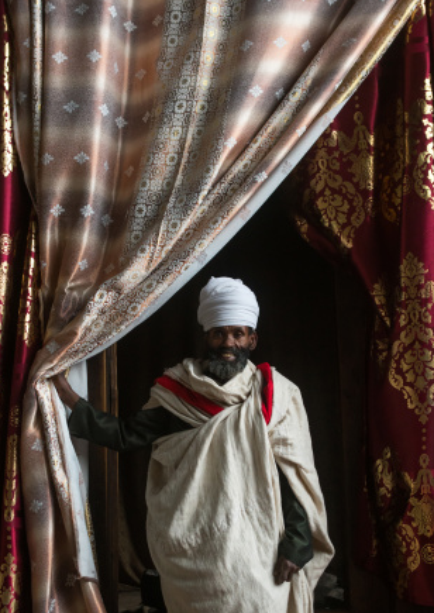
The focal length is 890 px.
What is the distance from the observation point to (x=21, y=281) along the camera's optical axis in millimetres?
2859

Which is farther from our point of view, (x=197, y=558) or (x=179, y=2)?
(x=179, y=2)

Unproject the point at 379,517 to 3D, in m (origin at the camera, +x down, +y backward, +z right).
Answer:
(0.69, -2.87, 0.53)

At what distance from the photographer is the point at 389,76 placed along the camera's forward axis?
3.11m

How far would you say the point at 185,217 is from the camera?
280 centimetres

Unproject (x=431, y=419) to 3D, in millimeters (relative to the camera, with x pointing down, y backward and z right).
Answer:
(356, -2791, 680)

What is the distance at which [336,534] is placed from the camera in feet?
11.5

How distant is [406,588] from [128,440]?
3.25 feet

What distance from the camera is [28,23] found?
2992mm

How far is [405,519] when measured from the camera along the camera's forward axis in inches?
108

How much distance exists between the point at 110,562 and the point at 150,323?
1361mm

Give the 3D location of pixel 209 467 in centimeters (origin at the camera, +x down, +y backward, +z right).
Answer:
(48, -266, -2)

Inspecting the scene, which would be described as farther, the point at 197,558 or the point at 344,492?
the point at 344,492

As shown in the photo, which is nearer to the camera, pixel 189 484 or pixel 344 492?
pixel 189 484

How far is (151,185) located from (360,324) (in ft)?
2.97

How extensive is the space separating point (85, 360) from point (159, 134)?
0.76 meters

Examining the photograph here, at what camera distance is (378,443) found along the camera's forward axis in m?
2.86

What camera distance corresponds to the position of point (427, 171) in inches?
114

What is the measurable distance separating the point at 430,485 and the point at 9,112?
181 centimetres

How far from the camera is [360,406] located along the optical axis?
10.3 feet

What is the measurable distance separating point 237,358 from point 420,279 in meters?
0.64
